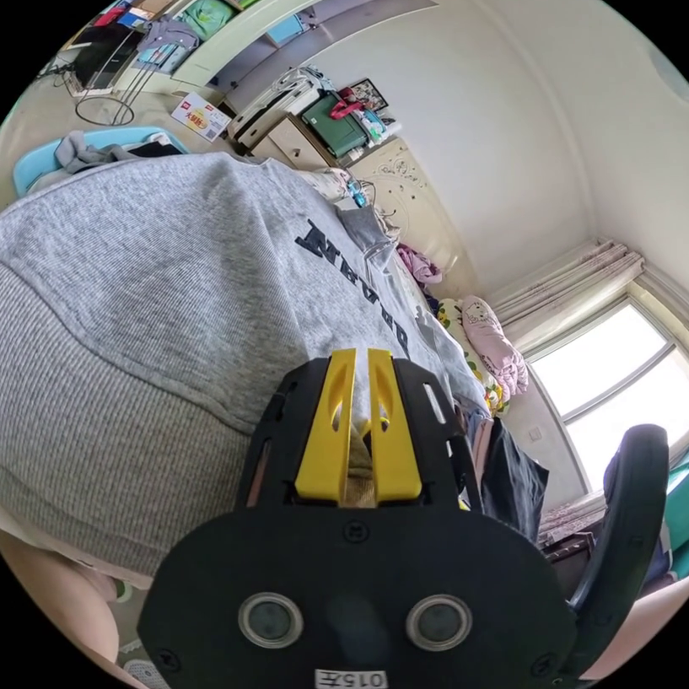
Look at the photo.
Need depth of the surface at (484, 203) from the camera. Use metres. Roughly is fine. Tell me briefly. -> Estimated at 2.3 meters.
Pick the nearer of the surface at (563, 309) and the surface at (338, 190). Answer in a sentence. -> It looks like the surface at (338, 190) is nearer.
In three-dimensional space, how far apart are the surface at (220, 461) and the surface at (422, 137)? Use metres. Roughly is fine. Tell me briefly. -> Close to 3.1 meters.
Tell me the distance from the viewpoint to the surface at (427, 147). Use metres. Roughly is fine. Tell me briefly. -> Depth: 2.0 meters.
